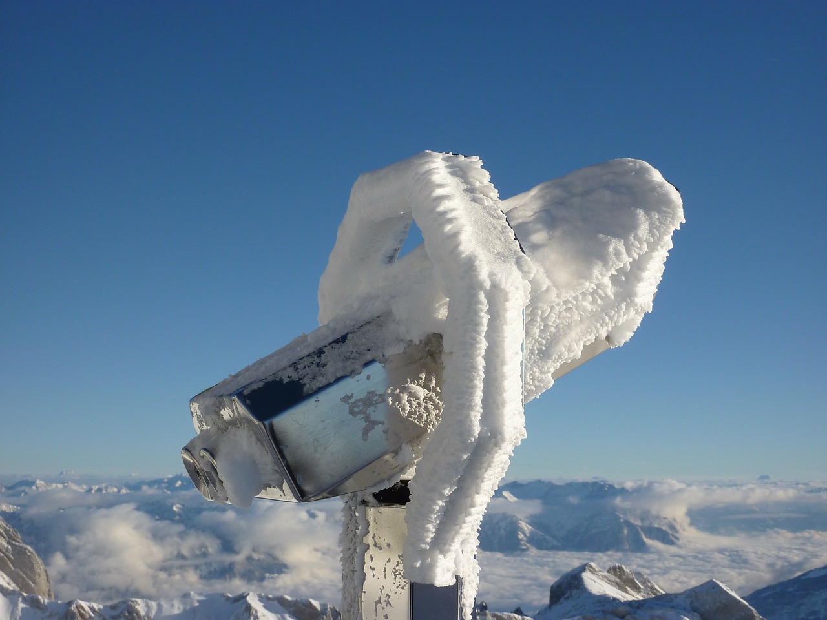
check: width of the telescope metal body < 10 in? Yes
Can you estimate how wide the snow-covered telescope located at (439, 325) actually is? 12.0 in
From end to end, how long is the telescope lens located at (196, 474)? 2.5 in
